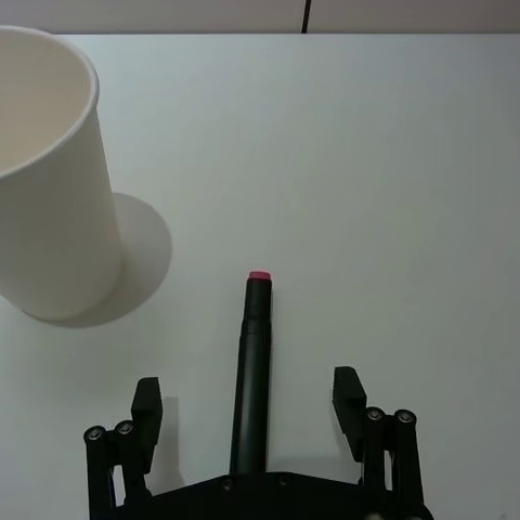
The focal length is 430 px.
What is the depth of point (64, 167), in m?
0.145
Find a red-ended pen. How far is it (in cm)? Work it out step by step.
Location: (250, 427)
Opposite edges: (238, 372), (269, 373)
Apparent size = √((269 − 238)² + (373 − 372)²) = 31 px
True size ≈ 1.5 cm
Depth = focal length × true size ÷ apparent size = 430 × 1.5 ÷ 31 = 20.8 cm
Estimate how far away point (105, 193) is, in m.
0.187
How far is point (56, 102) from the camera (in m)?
0.190
